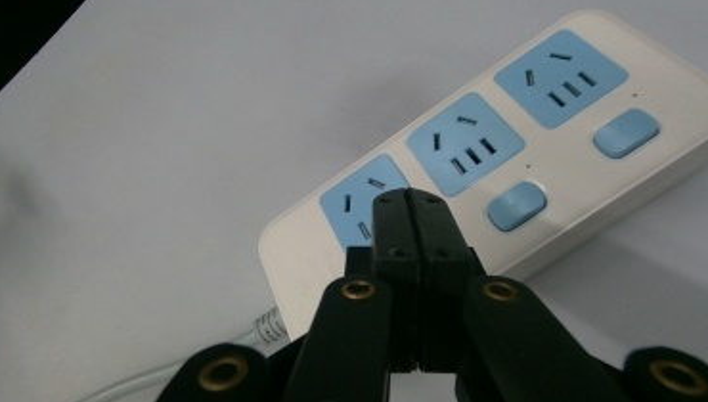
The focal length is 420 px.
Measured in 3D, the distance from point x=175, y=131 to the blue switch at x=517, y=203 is 23.0 centimetres.
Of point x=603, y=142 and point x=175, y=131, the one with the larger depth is point x=175, y=131.
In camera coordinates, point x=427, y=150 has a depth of 15.7 centimetres.
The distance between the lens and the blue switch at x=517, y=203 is 13.4 centimetres.
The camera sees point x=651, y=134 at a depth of 12.7 centimetres.
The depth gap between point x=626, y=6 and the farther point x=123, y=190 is 9.9 centimetres.
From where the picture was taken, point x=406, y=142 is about 16.2 centimetres away.
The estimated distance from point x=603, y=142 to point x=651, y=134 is 1.4 centimetres.
